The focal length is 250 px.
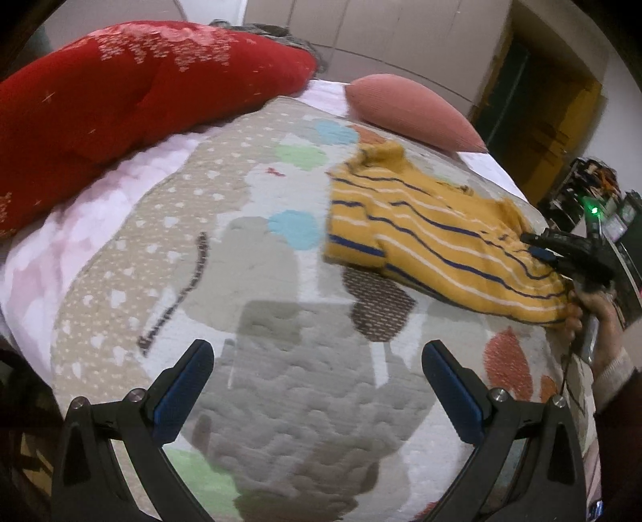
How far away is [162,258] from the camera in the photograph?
0.597ft

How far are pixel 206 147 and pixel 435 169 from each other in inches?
17.70

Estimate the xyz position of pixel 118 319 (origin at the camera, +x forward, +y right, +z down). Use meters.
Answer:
(0.136, -0.148, 0.038)

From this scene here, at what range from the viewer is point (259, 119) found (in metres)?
0.420

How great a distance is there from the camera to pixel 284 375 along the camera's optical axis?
147mm

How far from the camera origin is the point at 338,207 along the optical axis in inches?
8.38

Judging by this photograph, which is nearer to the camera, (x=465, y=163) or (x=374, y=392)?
(x=374, y=392)

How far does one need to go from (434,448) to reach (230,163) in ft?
1.238

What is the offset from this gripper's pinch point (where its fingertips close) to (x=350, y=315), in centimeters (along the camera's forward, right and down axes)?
(6.3, 2.6, 0.2)

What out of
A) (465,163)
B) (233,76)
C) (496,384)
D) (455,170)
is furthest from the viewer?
(465,163)

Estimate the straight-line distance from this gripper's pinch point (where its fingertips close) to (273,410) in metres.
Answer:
0.059

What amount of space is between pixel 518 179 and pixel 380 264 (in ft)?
10.561

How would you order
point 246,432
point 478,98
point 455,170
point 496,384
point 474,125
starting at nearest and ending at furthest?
point 246,432 → point 496,384 → point 455,170 → point 478,98 → point 474,125

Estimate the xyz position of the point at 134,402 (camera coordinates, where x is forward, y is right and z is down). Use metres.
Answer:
(0.055, -0.060, 0.044)

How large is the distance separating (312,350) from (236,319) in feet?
0.189

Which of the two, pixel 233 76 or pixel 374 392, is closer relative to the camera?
pixel 374 392

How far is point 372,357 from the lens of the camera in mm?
171

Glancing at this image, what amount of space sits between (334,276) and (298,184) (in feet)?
0.475

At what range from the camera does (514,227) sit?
326 mm

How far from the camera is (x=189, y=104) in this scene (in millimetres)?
299

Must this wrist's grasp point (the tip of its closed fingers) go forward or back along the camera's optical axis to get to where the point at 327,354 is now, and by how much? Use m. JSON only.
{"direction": "forward", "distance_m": 0.035}

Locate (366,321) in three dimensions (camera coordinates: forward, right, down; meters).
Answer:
(0.193, 0.040, 0.042)

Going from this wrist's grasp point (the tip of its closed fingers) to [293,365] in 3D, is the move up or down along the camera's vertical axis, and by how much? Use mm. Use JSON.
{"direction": "down", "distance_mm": 29}

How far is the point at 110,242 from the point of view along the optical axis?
17.7cm

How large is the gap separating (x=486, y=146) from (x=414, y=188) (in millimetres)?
3360

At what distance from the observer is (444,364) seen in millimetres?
85

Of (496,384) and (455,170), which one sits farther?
(455,170)
